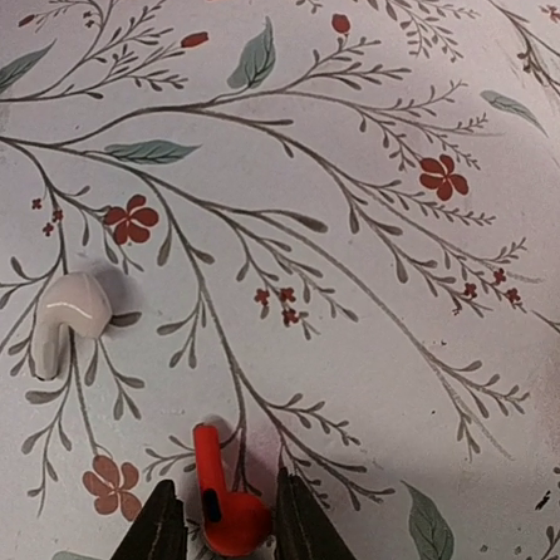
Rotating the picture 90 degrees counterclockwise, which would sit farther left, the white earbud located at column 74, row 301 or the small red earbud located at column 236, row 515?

the white earbud

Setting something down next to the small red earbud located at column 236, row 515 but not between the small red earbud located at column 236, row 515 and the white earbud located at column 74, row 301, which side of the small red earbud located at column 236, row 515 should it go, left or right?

right

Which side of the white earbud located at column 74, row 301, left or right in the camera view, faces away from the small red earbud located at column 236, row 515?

left

